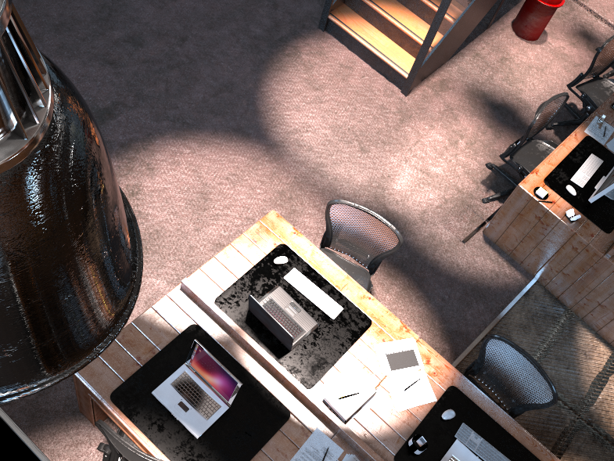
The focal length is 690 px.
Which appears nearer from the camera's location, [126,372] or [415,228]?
[126,372]

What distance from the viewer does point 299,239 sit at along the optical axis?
489 centimetres

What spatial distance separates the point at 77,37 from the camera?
647 cm

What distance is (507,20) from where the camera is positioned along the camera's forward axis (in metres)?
8.01

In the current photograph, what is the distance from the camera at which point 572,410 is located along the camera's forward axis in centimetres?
545

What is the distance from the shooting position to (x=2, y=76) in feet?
2.18

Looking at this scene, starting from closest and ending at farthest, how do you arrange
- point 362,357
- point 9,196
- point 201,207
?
point 9,196
point 362,357
point 201,207

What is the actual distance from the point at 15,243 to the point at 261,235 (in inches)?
162

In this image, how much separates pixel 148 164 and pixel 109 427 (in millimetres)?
2738

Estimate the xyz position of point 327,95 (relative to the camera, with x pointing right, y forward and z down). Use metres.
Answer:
(0.20, 6.73, -1.31)

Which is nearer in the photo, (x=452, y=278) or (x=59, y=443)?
(x=59, y=443)

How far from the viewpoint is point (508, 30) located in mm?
7908

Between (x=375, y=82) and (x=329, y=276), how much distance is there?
2895mm

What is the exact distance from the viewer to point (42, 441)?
14.9ft

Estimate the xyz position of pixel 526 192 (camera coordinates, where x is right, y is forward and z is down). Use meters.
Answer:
(1.79, 5.61, -0.31)

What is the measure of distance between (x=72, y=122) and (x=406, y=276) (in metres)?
5.16

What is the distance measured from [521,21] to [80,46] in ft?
15.6

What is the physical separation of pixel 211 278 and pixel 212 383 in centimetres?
76

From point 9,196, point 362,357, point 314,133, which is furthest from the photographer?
point 314,133

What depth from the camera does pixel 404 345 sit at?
181 inches

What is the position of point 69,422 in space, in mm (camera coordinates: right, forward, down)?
(-1560, 4623, 1260)

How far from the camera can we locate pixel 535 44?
25.9ft

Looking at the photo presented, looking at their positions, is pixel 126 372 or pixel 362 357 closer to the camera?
pixel 126 372
